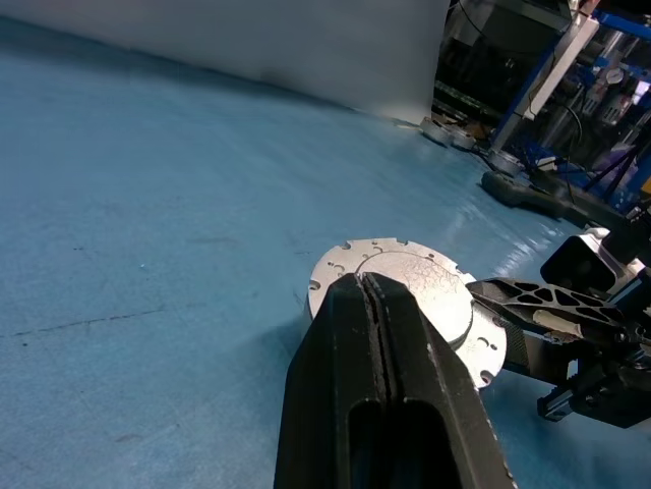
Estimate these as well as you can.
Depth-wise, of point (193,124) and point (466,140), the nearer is point (193,124).
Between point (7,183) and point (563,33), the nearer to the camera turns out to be point (7,183).
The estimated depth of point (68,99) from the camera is 0.340 m.
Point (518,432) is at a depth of 0.231 m.
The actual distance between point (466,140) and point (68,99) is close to 0.893 m.
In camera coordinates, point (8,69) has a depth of 0.339 m.
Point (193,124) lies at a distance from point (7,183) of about 0.213 m.
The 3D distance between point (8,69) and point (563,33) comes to 1.060 m.
